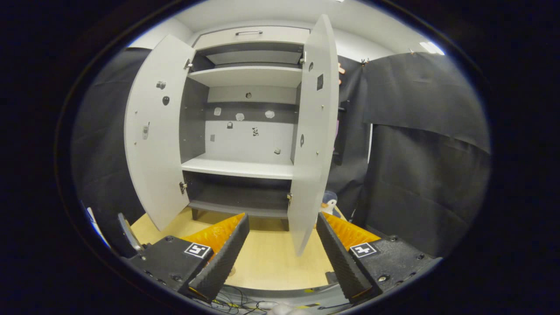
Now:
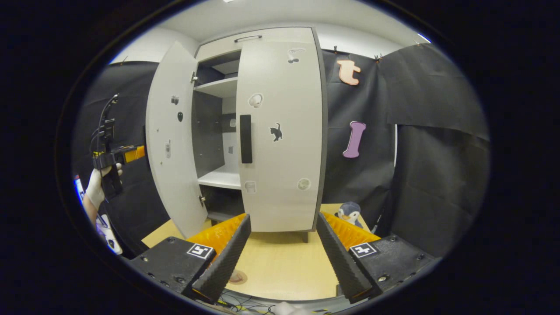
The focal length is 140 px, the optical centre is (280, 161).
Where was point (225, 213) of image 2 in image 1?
[207, 201]
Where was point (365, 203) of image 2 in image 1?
[341, 195]
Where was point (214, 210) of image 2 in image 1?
[194, 199]
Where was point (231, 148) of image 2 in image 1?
[213, 136]
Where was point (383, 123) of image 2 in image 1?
[360, 122]
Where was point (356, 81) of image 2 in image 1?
[339, 81]
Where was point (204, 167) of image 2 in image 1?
[187, 153]
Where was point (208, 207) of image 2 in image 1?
[189, 194]
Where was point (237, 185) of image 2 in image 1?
[225, 173]
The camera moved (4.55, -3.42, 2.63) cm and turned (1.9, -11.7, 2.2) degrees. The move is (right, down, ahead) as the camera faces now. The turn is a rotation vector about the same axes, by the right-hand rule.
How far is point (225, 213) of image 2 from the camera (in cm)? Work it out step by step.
Same point in image 1: (207, 201)
Lens distortion: too large to triangulate
Estimated depth ≈ 61.5 cm
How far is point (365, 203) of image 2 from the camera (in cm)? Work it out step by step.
Same point in image 1: (341, 195)
Lens distortion: too large to triangulate
Estimated depth ≈ 96.6 cm
